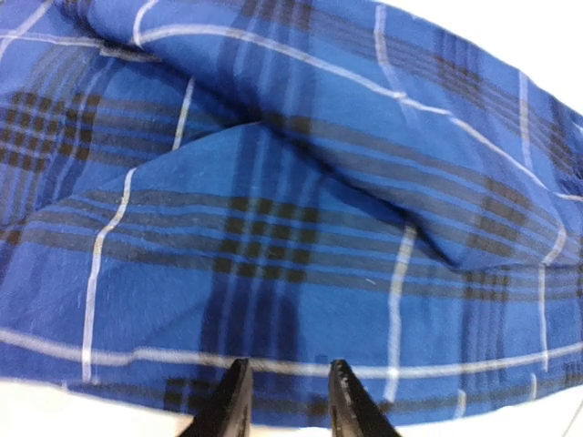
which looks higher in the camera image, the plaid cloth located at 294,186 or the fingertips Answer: the plaid cloth located at 294,186
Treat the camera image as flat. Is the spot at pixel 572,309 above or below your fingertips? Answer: above
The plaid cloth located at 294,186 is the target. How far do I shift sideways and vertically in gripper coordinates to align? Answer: right by 0.2 centimetres; up by 4.4 centimetres
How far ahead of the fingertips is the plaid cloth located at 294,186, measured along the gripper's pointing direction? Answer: 5.6 centimetres
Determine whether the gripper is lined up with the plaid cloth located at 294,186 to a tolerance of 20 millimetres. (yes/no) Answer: no
